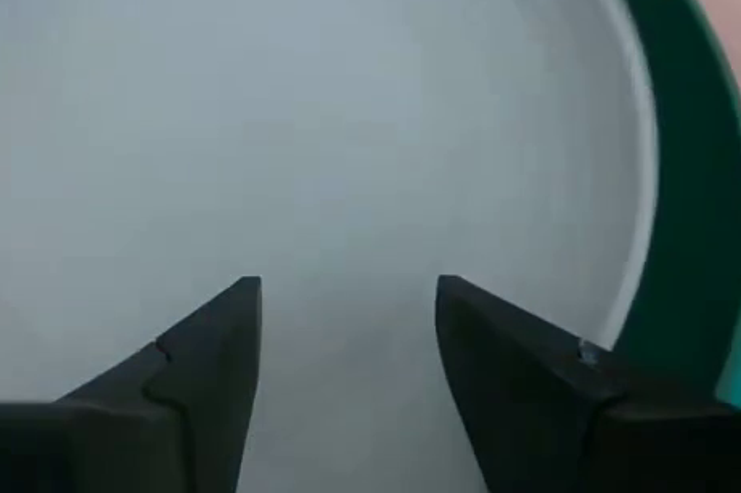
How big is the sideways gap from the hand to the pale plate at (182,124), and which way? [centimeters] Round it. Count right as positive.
-5
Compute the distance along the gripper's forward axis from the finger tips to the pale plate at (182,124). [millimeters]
84
